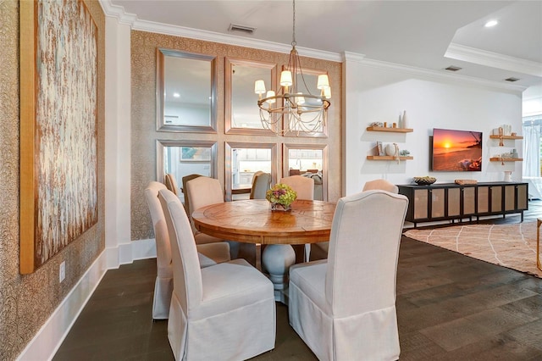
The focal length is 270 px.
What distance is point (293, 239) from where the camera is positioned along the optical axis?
62.8 inches

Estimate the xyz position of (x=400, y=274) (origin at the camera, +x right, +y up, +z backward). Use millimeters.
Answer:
(1391, -1002, -2887)

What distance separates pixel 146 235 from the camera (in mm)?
3447

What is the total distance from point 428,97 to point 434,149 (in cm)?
103

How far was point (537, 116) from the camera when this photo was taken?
27.8 ft

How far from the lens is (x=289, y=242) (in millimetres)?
1596

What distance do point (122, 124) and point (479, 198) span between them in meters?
6.27

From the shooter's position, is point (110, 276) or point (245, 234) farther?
point (110, 276)

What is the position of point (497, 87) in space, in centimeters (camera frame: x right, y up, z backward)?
(504, 206, -600)

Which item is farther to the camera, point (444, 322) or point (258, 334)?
point (444, 322)

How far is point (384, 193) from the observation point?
1.36m

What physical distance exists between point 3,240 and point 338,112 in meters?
4.29

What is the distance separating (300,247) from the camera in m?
2.67

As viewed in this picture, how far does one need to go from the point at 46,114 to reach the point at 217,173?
2316mm

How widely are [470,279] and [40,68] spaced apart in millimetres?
3877

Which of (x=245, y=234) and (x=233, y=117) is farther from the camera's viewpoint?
(x=233, y=117)

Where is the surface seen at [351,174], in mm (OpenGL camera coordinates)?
(1347, 107, -4539)

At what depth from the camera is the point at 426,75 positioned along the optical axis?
5.28m

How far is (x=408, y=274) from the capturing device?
113 inches

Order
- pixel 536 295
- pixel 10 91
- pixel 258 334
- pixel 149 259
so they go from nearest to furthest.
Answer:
pixel 10 91
pixel 258 334
pixel 536 295
pixel 149 259

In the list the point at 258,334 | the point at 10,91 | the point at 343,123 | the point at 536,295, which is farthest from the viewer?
the point at 343,123

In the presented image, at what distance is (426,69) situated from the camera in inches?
203

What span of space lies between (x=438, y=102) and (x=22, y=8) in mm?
6186
